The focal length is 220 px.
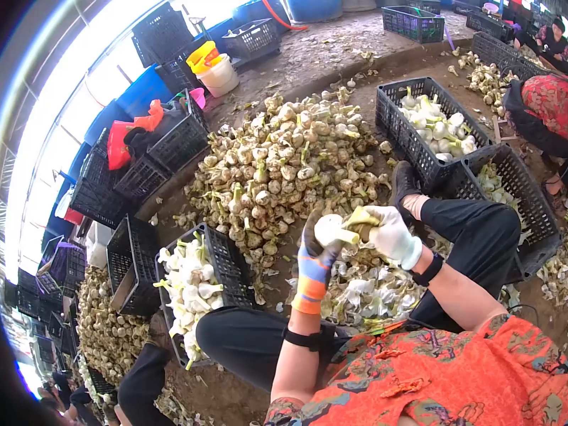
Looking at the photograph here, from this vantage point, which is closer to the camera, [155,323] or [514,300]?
[514,300]

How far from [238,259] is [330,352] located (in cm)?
52.5

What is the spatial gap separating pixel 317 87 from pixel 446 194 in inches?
33.23

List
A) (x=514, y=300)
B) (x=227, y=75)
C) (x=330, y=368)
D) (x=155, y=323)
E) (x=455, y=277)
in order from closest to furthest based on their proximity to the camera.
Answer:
(x=455, y=277)
(x=330, y=368)
(x=514, y=300)
(x=155, y=323)
(x=227, y=75)

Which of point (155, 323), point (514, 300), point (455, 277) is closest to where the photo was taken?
point (455, 277)

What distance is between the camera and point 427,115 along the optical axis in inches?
23.76

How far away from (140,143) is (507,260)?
4.614 ft

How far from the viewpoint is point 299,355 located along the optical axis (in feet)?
1.037

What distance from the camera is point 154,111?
2.994 feet

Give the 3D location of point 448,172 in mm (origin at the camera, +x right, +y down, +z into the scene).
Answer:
(556, -147, 586)

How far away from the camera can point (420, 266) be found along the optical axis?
0.294 metres

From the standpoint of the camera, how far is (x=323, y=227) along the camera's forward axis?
0.374 metres

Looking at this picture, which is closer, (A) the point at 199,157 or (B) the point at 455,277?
(B) the point at 455,277

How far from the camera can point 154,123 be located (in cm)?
89.1

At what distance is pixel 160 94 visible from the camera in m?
1.449

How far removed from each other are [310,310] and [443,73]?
154.2 cm

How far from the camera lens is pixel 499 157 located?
0.497 meters

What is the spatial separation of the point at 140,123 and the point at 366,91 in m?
1.191

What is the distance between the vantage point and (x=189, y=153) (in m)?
0.994

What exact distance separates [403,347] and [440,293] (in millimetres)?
115

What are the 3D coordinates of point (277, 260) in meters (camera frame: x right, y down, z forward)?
(-0.026, 0.169, 0.782)

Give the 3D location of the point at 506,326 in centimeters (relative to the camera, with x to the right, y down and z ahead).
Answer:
(27.5, 14.6, 13.7)

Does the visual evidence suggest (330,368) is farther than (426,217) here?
No
